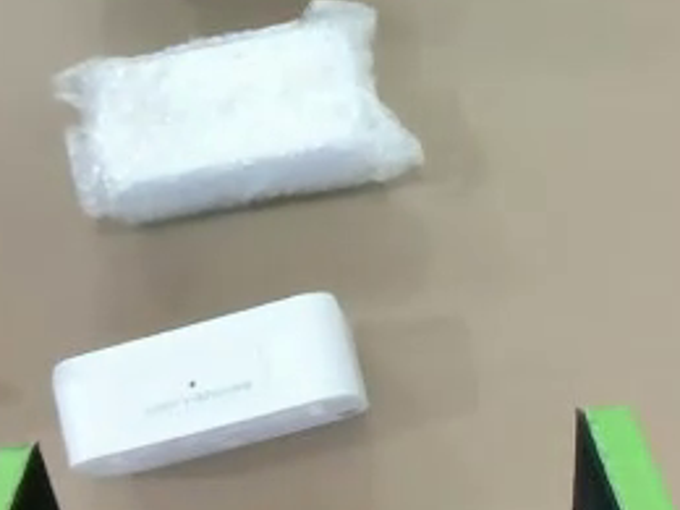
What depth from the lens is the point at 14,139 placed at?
21.28 inches

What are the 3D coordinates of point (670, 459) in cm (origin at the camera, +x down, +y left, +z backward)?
(9.9, -15.9, -43.3)

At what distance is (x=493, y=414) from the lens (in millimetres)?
453

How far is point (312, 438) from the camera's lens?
18.16 inches

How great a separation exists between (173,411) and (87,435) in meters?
0.041

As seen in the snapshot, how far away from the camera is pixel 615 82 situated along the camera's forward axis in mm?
502

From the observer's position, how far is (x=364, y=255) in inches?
19.23

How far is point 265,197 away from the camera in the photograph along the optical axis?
489mm

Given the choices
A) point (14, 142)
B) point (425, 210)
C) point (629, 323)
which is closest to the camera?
point (629, 323)

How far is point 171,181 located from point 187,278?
0.058m

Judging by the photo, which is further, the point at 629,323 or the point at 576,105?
the point at 576,105

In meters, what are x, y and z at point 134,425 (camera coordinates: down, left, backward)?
(0.074, 0.087, -0.398)

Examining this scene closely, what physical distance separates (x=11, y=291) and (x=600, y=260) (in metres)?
0.316

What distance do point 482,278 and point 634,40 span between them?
0.165m

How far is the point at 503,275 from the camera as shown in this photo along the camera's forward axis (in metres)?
0.475

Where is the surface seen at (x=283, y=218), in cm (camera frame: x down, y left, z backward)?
(-1.9, 2.9, -50.1)

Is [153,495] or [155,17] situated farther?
[155,17]

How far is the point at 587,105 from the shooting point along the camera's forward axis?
500 millimetres

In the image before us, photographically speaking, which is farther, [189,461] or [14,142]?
[14,142]

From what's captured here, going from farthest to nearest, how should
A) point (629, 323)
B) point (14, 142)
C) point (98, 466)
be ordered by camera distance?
point (14, 142) → point (629, 323) → point (98, 466)

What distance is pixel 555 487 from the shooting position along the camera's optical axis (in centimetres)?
43.7

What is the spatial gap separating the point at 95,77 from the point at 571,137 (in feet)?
0.837

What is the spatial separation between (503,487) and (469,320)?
3.34 inches
